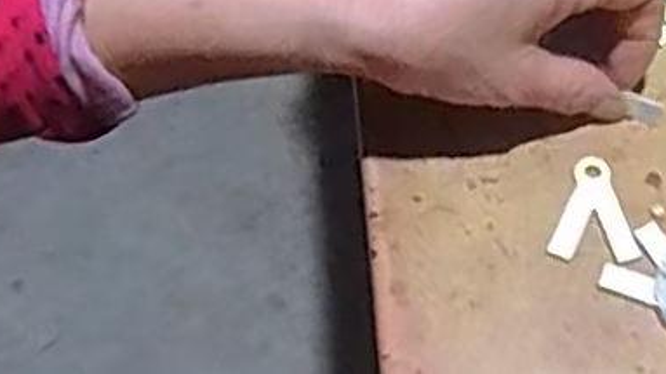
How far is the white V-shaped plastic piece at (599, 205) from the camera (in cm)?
38.3
